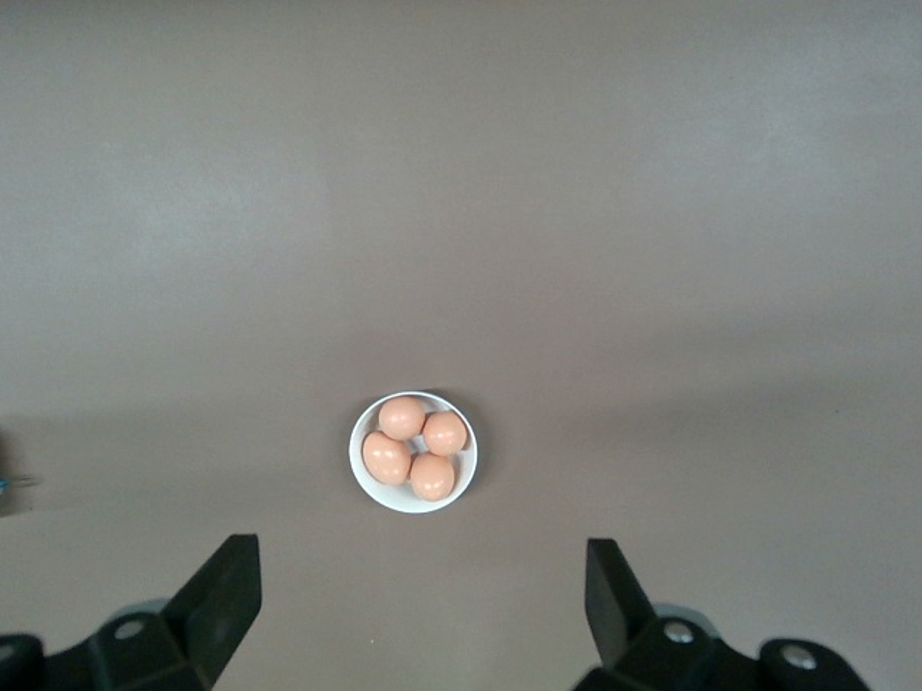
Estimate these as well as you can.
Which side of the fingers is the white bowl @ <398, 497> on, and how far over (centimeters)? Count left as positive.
4.9

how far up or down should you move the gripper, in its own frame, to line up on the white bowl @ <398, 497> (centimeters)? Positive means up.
-12.5

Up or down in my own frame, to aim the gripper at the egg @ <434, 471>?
down

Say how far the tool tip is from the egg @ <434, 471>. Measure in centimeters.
35.5

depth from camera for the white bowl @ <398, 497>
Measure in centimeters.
53.2

